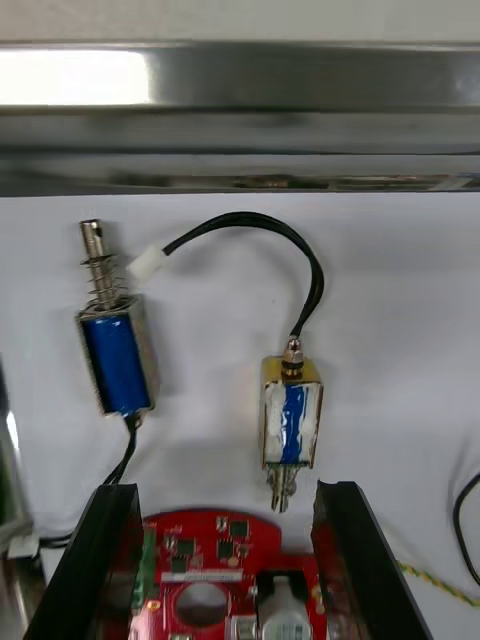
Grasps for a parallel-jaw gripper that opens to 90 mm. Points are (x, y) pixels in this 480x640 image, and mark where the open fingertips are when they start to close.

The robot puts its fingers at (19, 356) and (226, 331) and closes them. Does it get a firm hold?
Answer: Yes

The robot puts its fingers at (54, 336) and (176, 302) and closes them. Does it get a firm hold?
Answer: Yes

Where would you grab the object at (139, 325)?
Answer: [[47, 327], [184, 302]]

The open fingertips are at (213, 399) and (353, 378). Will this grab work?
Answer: Yes

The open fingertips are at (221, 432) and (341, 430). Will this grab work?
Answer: Yes

